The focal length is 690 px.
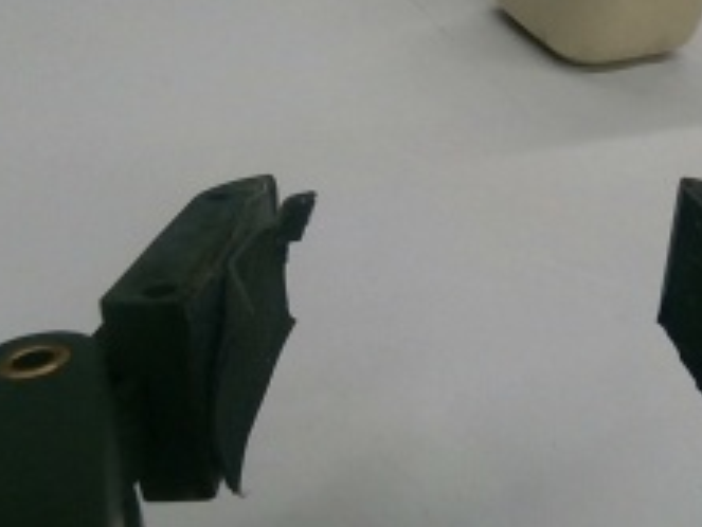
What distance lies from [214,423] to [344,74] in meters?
0.222

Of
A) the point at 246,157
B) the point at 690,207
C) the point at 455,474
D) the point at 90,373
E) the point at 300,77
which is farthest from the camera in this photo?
the point at 300,77

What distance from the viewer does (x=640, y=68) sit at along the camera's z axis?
30.7 centimetres

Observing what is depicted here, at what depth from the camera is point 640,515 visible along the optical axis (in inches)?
5.79

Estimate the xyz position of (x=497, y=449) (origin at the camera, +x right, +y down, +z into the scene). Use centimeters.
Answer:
(3.5, 4.4, 15.9)

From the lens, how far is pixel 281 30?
0.309 m

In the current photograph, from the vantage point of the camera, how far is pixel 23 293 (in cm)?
18.9

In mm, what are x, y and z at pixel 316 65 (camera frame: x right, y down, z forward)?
(-13, -81, 288)

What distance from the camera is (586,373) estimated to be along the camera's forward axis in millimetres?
176

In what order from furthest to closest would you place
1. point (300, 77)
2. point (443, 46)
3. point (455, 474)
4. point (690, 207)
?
point (443, 46) → point (300, 77) → point (455, 474) → point (690, 207)

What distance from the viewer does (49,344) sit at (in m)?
0.080

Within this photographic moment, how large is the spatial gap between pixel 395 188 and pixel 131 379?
0.160 meters

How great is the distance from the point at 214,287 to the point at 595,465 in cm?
11.2

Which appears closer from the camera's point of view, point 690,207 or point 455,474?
point 690,207

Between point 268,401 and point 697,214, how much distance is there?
0.108 meters

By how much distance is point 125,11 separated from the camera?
0.311 metres

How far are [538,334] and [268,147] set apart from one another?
115 millimetres

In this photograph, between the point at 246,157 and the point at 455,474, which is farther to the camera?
the point at 246,157

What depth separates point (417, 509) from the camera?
5.82 inches

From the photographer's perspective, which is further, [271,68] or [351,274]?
[271,68]

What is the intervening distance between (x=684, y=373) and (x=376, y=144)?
130mm

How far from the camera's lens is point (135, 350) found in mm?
79

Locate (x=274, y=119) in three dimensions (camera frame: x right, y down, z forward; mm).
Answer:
(-27, -52, 257)
